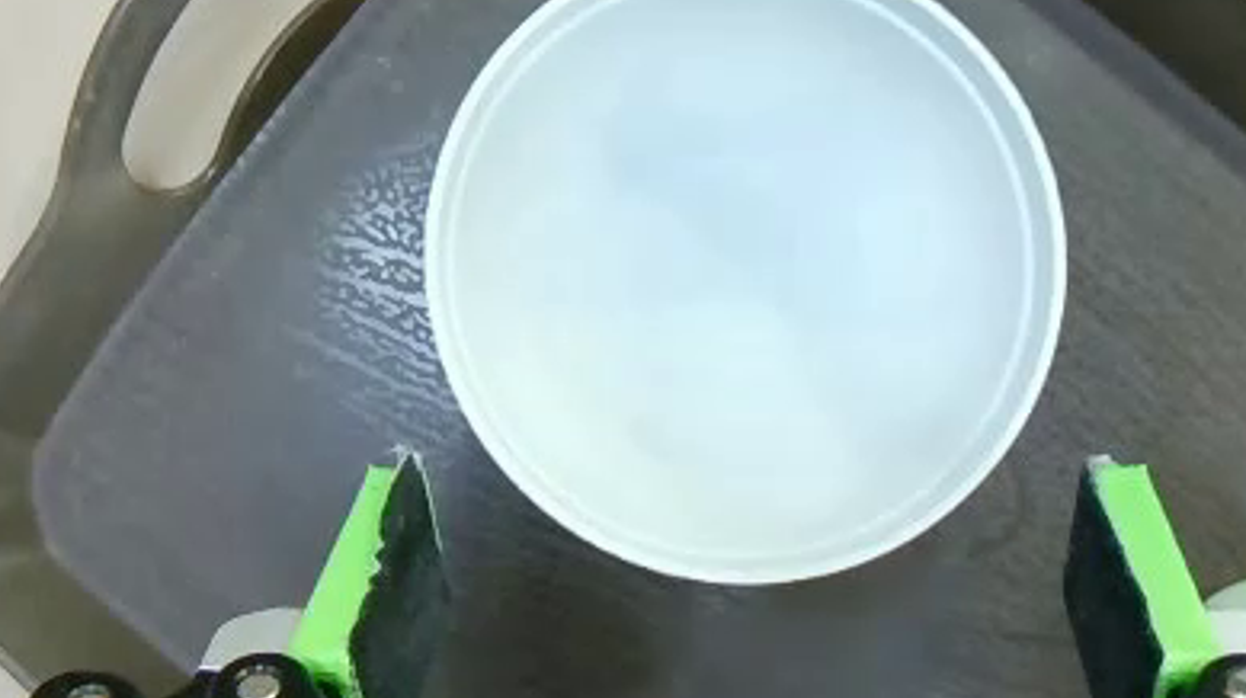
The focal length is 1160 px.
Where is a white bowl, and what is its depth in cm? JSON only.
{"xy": [747, 228], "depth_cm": 24.5}
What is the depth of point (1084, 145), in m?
0.266
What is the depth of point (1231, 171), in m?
0.271
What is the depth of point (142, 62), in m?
0.216
